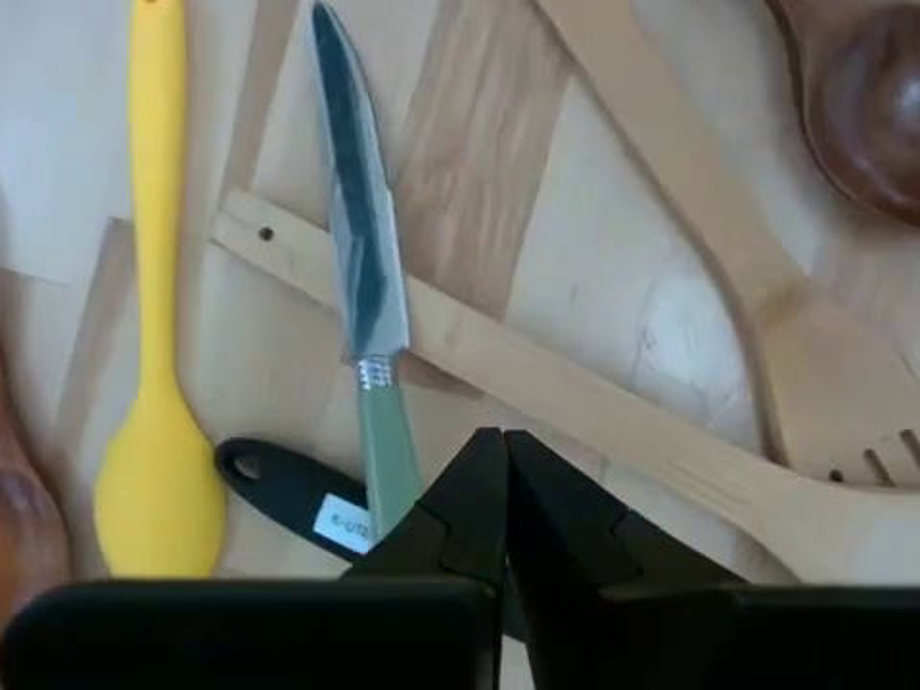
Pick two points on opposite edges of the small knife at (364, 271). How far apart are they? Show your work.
Real span ≈ 1.9 cm
Endpoints: (336, 275), (398, 268)
Span in the image = √((398 − 336)² + (275 − 268)²) = 62 px
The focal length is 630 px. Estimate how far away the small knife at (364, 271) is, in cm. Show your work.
Depth = focal length × real span / span in the image = 630 × 1.9 / 62 = 19.3 cm
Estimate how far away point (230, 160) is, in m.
0.201
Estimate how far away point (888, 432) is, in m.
0.182
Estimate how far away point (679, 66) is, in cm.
19.1
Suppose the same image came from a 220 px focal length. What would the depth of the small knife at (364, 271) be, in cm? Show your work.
Depth = focal length × real span / span in the image = 220 × 1.9 / 62 = 6.7 cm
